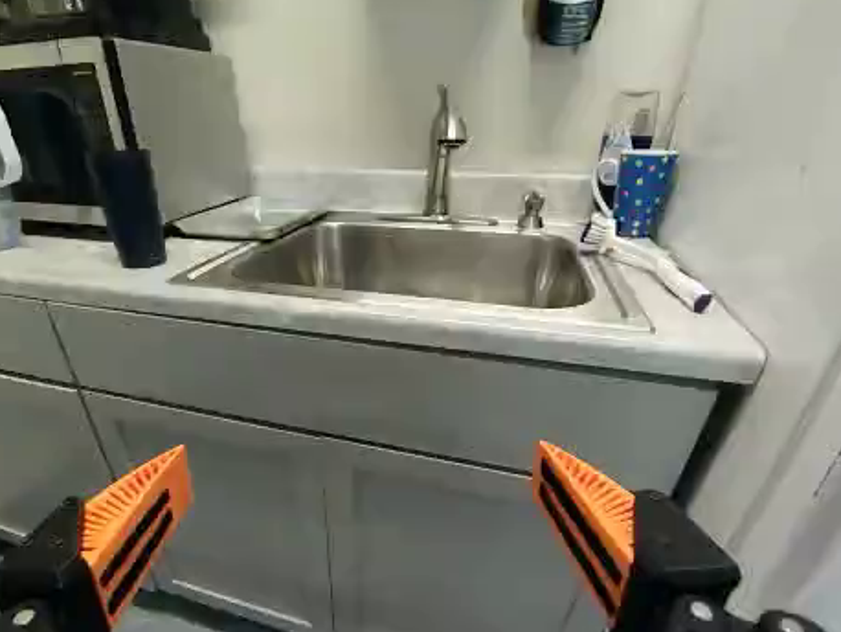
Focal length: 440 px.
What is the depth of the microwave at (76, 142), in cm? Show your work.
Real span: about 30.2 cm
Endpoints: (71, 40), (81, 225)
Span in pixels = sqrt((81 - 71)^2 + (225 - 40)^2) = 185 px
Distance from the camera = focal length * real span / span in pixels = 440 * 30.2 / 185 = 71.8 cm
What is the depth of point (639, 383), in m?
0.466
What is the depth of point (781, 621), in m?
0.103
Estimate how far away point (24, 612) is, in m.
0.103
